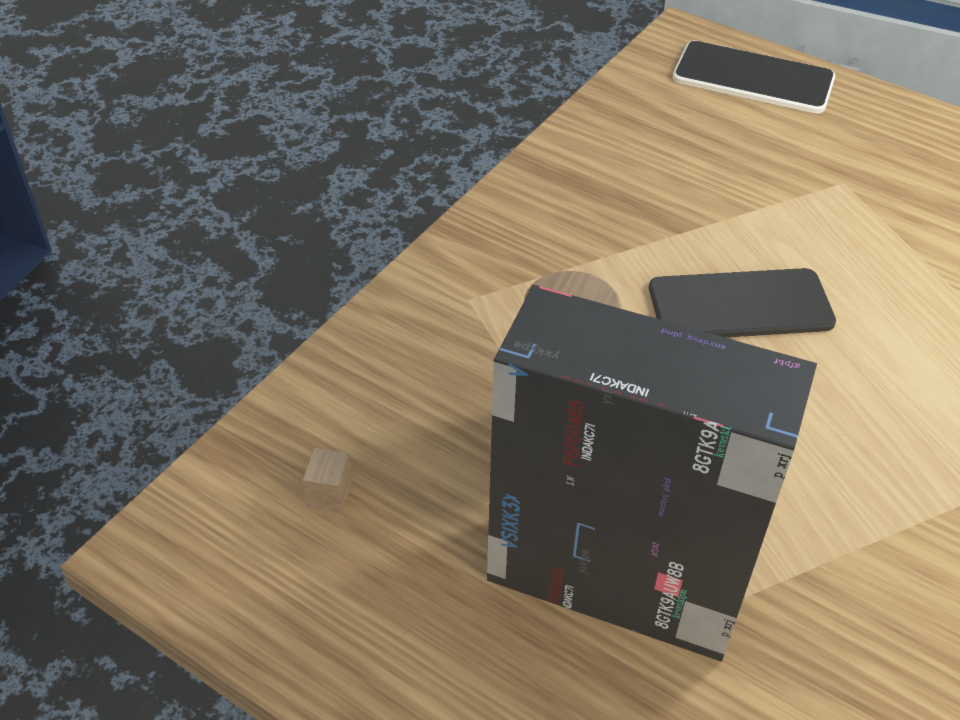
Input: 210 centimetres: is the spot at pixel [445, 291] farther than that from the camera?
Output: no
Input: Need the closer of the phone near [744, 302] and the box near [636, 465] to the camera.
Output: the box
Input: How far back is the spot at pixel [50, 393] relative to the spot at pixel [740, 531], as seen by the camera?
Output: about 108 centimetres
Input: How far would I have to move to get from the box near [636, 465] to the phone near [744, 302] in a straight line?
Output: about 35 centimetres
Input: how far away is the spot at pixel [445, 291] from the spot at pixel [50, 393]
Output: about 97 centimetres
